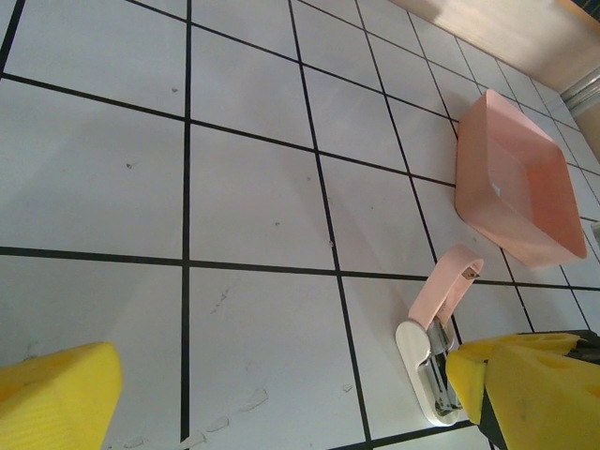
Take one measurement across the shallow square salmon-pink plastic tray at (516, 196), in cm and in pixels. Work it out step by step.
Actual span ≈ 19.6 cm
Edge pixels: (487, 91), (531, 267)
Span in pixels = √((531 - 487)² + (267 - 91)²) = 181 px
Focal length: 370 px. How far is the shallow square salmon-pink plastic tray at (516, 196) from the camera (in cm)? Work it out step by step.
Distance from the camera = focal length · actual span / span in pixels = 370 · 19.6 / 181 = 40.1 cm
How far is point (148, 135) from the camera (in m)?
0.223
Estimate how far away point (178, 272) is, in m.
0.194
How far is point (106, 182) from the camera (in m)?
0.197
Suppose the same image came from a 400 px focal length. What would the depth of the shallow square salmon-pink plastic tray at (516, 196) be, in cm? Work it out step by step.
Distance from the camera = focal length · actual span / span in pixels = 400 · 19.6 / 181 = 43.3 cm
